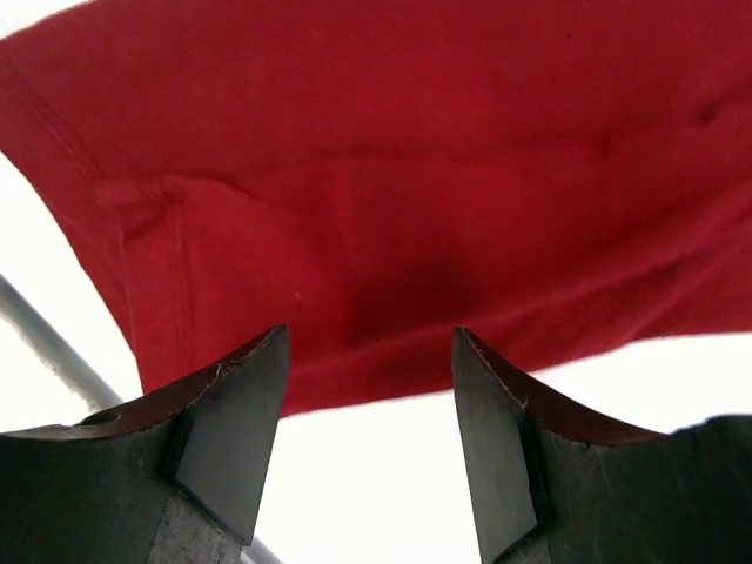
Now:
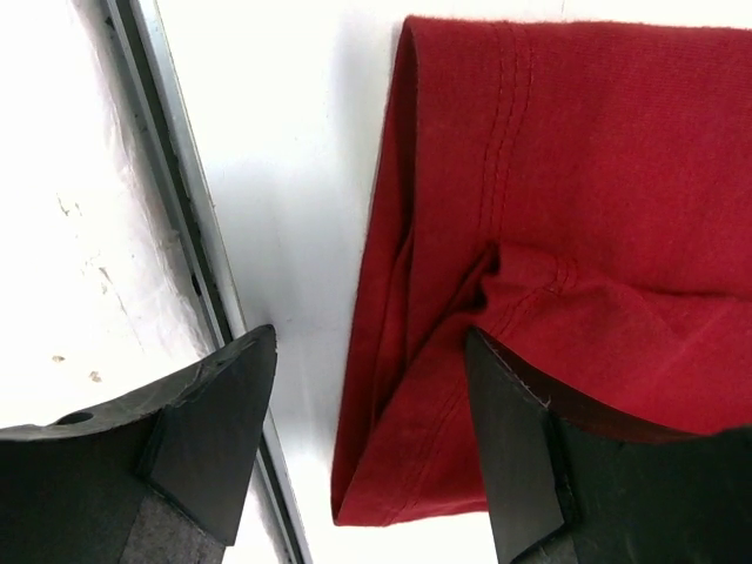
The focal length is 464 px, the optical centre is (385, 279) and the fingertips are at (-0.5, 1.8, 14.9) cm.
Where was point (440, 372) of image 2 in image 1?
[148, 282]
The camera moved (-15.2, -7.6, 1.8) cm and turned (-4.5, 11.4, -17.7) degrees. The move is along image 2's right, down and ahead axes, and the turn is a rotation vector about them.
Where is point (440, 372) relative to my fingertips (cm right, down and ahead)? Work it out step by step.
Same point in image 1: (148, 282)
Lens distortion: small
Corrected for the turn = (148, 282) rotated by (4.5, -11.4, 17.7) degrees = (33, 145)
Disparity in x = 33 - 440 = -407 px
Pixels from centre = 33 - 385 = -352 px
Depth = (focal length * move right - pixels from centre * move ahead) / disparity = (464 * (-15.2) - (-352) * 1.8) / (-407) = (-7052.8 - (-633.6)) / (-407) = -6419.2 / (-407) = 15.8 cm
Right of the camera = (x - centre x) * depth / focal length = (440 - 385) * 15.8 / 464 = 1.9 cm
Down from the camera = (y - centre y) * depth / focal length = (372 - 279) * 15.8 / 464 = 3.2 cm
Offset = (right, down, depth) - fingertips = (1.9, 3.2, 15.8) - (-0.5, 1.8, 14.9) = (2.4, 1.4, 0.9) cm
Is that point where the fingertips would close? maybe
